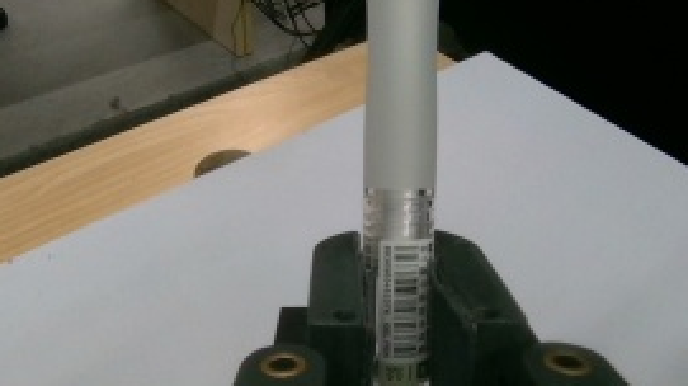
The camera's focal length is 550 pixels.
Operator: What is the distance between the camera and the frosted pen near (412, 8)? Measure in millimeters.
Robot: 84 millimeters
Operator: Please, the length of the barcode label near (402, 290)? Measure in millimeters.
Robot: 20 millimeters
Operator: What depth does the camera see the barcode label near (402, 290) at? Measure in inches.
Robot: 3.5 inches
